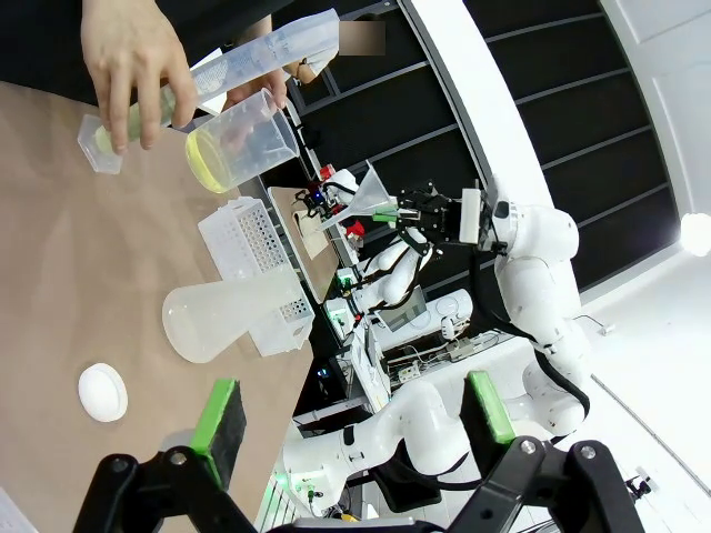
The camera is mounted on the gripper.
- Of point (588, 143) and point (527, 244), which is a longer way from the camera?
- point (588, 143)
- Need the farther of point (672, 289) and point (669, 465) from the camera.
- point (672, 289)
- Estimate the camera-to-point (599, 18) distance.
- approx. 3.21 meters
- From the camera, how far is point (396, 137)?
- approx. 3.86 meters
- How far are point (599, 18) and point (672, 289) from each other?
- approx. 3.07 meters
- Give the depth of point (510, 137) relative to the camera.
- approx. 3.59 meters
